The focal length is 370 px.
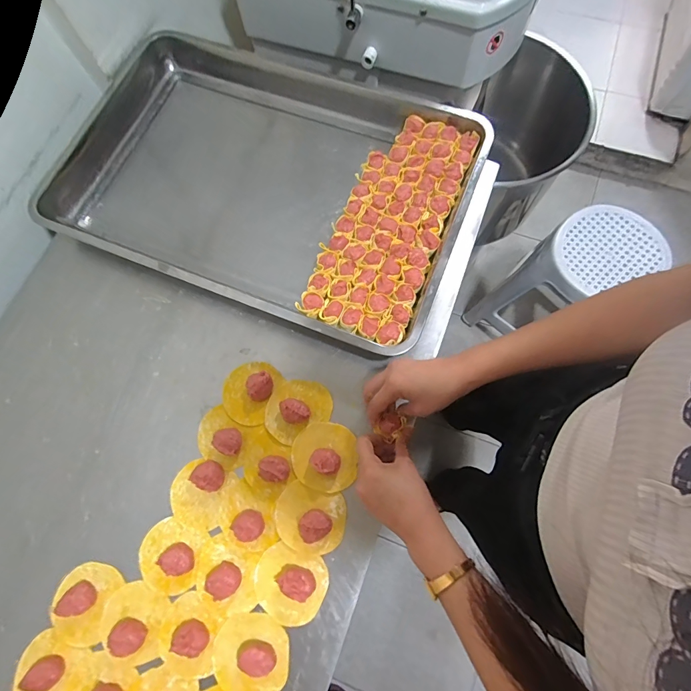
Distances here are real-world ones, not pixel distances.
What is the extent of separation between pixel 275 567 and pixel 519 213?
4.666ft

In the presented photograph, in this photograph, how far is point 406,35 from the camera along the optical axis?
0.638 meters

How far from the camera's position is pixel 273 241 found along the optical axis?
56.7cm

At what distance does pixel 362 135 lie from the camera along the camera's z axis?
0.613 metres

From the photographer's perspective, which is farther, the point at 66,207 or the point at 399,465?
the point at 66,207

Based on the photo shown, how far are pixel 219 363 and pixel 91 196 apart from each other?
1.200ft

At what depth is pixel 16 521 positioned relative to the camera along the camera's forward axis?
465mm

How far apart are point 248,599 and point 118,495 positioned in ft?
0.679

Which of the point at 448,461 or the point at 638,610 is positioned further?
the point at 448,461

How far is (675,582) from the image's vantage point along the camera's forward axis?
0.148 meters

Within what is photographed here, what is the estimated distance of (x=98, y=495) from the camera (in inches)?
18.54

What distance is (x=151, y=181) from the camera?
2.023ft

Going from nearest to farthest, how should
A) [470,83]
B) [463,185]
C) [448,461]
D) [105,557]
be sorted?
[105,557] → [463,185] → [470,83] → [448,461]

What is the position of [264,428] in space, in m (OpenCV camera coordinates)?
(-0.103, 0.107, 0.479)

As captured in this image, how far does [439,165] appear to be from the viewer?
1.775ft

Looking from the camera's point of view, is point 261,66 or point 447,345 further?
point 447,345

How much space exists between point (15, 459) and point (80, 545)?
14.6 centimetres

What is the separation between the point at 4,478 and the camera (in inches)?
18.90

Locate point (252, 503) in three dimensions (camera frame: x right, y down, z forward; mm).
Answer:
(-113, 193, 454)

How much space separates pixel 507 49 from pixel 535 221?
952 millimetres

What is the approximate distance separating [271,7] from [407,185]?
46.3 centimetres

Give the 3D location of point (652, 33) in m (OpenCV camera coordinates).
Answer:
(1.299, -1.320, 1.553)

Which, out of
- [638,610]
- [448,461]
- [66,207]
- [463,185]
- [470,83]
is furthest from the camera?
[448,461]
